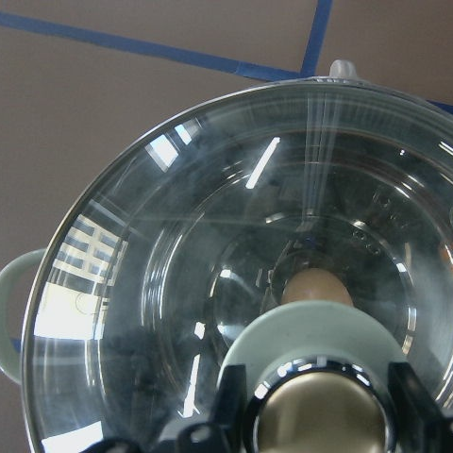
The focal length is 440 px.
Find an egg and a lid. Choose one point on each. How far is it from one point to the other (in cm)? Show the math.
Egg: at (314, 286), depth ≈ 26.3 cm
Lid: at (195, 245), depth ≈ 25.9 cm
Gap in the image plane ≈ 7.5 cm
Depth gap = 26.3 − 25.9 = 0.4 cm
Distance = √(gap in the image plane² + depth gap²) = √(7.5² + 0.4²) = 7.5 cm
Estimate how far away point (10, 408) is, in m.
0.330
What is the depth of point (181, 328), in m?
0.261
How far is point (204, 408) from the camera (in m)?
0.256
